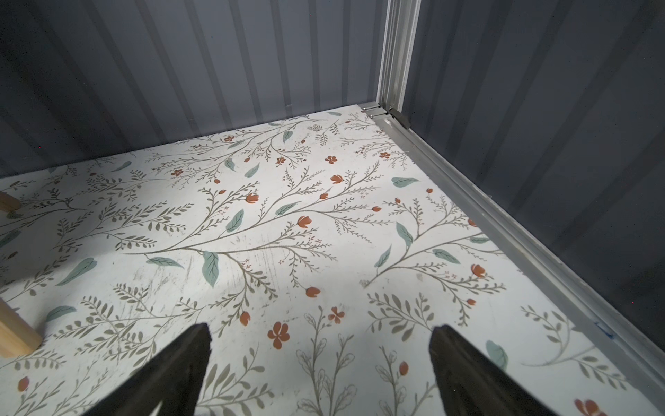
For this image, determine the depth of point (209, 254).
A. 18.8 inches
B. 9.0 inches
B. 9.0 inches

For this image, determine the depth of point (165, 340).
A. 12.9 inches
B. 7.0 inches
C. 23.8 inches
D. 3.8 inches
B. 7.0 inches

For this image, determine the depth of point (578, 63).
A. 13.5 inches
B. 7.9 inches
B. 7.9 inches

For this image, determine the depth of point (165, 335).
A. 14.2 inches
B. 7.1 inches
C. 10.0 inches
B. 7.1 inches

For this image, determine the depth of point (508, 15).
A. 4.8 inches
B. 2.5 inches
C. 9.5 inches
C. 9.5 inches

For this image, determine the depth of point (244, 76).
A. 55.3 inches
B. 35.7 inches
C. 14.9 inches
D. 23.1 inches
C. 14.9 inches

